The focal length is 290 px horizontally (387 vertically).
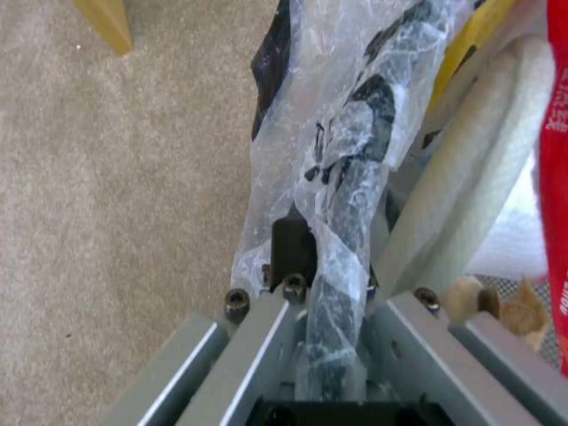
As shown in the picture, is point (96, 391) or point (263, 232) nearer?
point (263, 232)

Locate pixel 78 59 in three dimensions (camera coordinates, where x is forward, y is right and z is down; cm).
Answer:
(44.7, -32.2, -18.3)

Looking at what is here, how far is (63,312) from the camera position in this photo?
392 millimetres

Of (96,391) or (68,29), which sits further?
(68,29)

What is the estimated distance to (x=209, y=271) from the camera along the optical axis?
378 mm

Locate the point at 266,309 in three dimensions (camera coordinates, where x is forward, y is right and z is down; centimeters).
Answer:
(9.2, -0.5, 2.3)

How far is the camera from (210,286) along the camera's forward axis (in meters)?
0.375

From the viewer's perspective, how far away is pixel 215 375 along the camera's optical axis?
7.1 cm

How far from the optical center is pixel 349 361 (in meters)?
0.091

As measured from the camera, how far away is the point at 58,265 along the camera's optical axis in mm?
402

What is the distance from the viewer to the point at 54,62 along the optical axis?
0.450 metres

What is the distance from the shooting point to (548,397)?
65mm

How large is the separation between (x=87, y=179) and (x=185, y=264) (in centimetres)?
18.2

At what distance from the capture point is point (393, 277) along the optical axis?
128mm

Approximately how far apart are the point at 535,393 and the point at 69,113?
553 millimetres

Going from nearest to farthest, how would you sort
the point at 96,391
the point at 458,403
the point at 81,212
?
the point at 458,403 → the point at 96,391 → the point at 81,212

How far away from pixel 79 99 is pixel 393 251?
0.497 m

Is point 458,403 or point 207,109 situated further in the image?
point 207,109

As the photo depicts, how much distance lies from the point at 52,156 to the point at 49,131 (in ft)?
0.106

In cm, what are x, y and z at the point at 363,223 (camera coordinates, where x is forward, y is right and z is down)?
(9.8, 2.7, 0.2)

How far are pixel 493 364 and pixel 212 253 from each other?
341mm

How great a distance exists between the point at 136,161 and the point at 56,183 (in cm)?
12.6

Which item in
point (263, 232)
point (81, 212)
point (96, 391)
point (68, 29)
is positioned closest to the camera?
point (263, 232)
